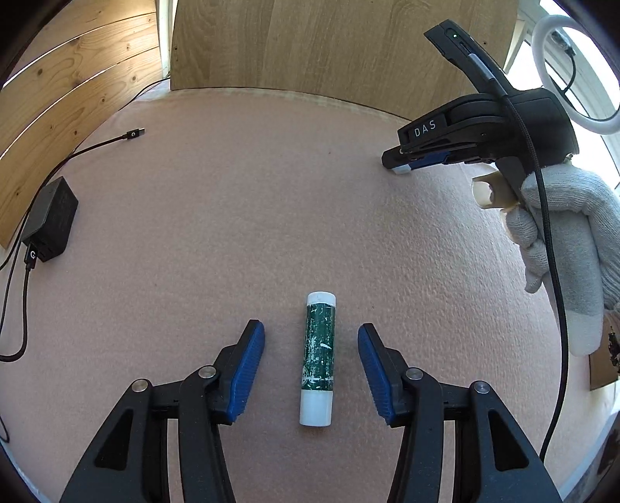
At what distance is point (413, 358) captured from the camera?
0.129 metres

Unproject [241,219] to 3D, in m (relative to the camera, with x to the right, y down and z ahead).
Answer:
(-0.049, -0.031, 0.161)

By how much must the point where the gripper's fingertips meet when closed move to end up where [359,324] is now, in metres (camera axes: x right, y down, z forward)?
(0.029, 0.001, 0.006)

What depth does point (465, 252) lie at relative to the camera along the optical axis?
18.2 cm

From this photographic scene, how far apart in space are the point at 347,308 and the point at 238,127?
22.0cm

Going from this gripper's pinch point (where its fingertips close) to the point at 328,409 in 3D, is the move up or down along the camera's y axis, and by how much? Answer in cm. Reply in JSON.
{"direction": "down", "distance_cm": 3.5}

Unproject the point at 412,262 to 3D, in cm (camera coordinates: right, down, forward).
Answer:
(7.5, -0.1, 16.6)

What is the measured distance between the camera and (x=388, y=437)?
104mm

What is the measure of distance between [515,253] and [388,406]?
25.5 cm

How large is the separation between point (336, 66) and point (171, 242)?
0.333 m

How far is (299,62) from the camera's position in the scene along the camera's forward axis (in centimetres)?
26.2

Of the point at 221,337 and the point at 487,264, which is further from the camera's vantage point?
the point at 487,264

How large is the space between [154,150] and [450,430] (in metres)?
0.352

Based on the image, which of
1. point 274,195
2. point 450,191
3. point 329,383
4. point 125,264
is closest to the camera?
point 329,383

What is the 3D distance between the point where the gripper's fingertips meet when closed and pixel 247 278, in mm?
47

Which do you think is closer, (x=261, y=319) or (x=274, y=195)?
(x=261, y=319)

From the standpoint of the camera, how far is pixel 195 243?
146 millimetres

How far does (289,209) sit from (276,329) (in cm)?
8.9

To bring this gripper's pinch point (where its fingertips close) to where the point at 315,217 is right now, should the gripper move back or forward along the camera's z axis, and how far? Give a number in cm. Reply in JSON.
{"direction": "forward", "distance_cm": 4.1}

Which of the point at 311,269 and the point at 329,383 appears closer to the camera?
the point at 329,383

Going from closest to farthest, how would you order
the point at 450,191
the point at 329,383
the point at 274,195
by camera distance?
1. the point at 329,383
2. the point at 274,195
3. the point at 450,191

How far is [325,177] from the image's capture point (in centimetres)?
19.7

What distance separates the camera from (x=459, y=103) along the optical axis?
9.1cm

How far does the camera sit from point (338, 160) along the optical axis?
0.213 m

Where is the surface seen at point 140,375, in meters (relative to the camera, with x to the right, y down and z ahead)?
(-0.097, 0.063, 0.099)

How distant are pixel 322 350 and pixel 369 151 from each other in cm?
21.2

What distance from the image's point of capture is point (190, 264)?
13.8 cm
